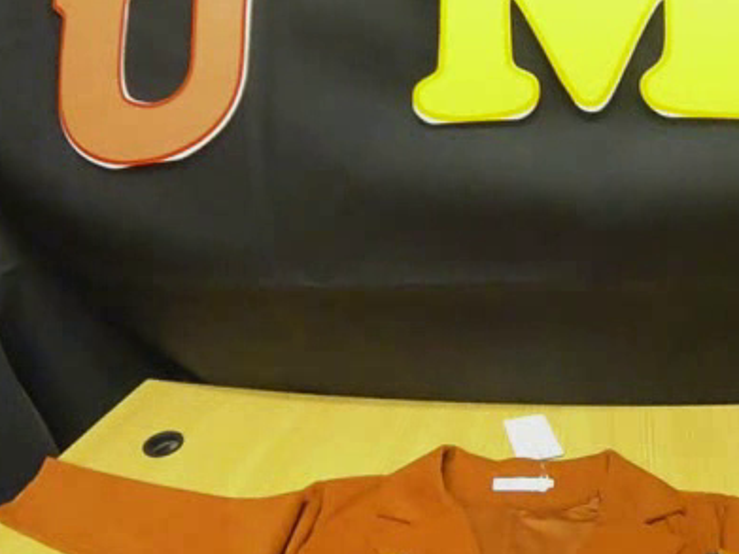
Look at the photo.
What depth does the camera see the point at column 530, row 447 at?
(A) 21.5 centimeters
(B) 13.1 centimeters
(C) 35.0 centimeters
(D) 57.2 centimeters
D
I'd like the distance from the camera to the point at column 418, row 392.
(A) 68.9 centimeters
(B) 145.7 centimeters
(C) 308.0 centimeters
A
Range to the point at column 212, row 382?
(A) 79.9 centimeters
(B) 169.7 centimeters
A
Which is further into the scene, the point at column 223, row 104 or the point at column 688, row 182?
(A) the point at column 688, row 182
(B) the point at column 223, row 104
B
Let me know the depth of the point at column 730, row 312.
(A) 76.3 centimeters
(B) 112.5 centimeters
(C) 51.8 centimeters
C
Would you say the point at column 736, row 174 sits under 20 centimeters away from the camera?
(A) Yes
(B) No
B
